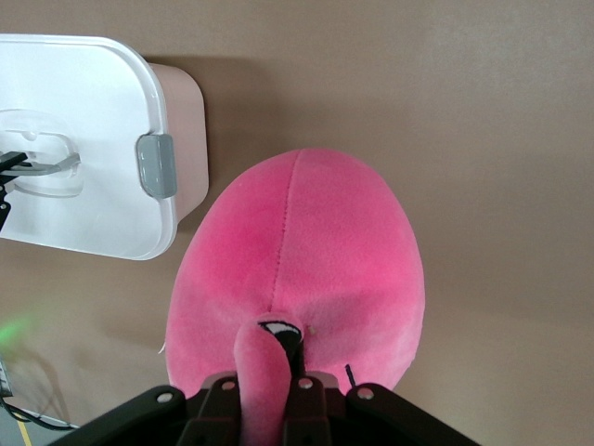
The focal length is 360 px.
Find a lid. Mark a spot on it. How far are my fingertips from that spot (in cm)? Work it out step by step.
Where the fingertips would meet: at (275, 355), depth ≈ 16.4 cm
Lid: at (81, 98), depth ≈ 35.4 cm
Forward = object depth - fingertip depth = 35.4 - 16.4 = 19.0 cm
Right of the fingertips ≈ -20.6 cm
Down from the fingertips ≈ -18.5 cm
Total distance = √(forward² + right² + down²) = √(19.0² + (-20.6)² + (-18.5)²) = 33.6 cm
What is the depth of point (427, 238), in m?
0.475
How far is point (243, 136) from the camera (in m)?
0.491
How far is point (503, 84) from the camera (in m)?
0.391
